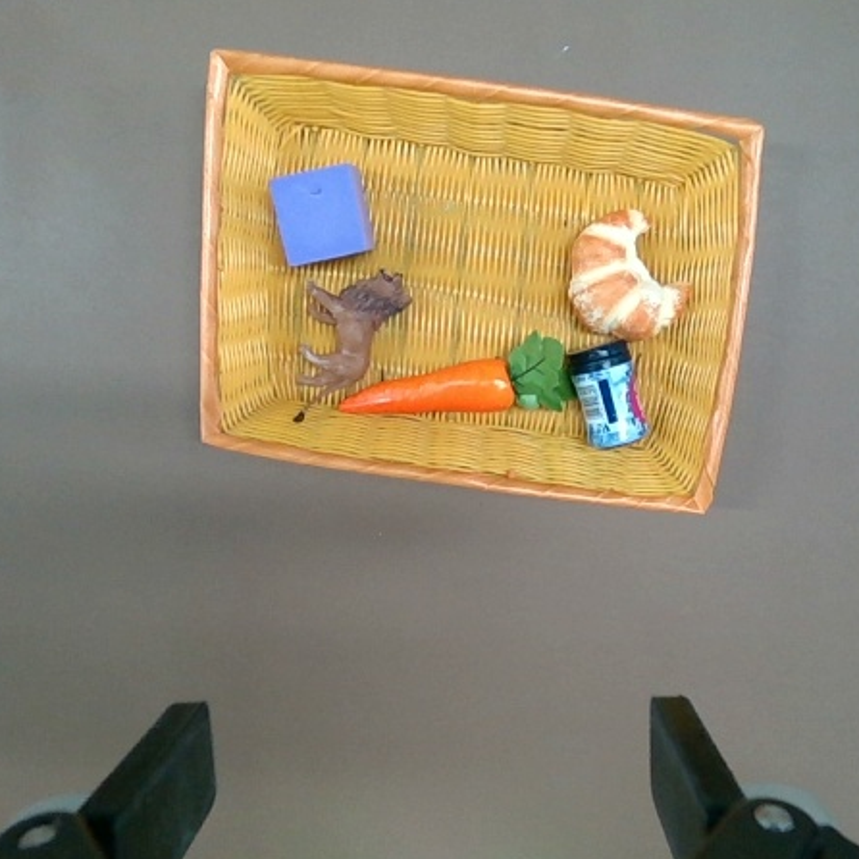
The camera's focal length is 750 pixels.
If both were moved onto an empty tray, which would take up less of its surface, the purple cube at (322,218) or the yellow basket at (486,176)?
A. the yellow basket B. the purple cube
B
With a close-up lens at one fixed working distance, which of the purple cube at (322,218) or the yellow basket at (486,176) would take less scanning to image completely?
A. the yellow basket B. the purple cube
B
